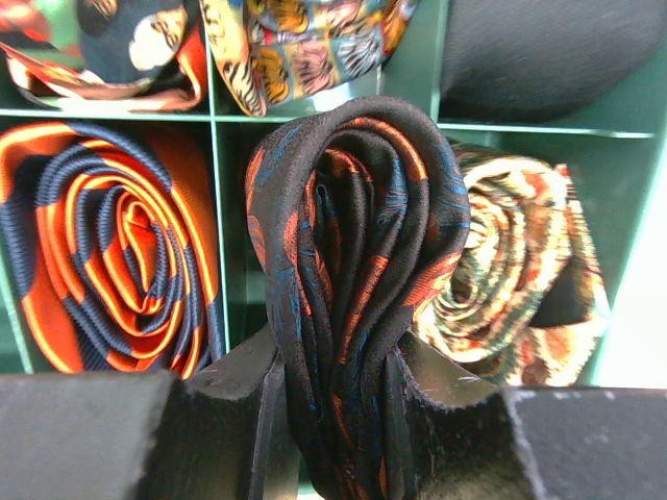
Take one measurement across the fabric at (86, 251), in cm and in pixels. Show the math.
True size ≈ 5.7 cm
Endpoints: (8, 257), (214, 242)
Size in the image = √((214 - 8)² + (257 - 242)²) = 207 px
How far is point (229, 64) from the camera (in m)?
0.086
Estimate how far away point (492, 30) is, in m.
0.096
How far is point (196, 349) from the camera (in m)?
0.138
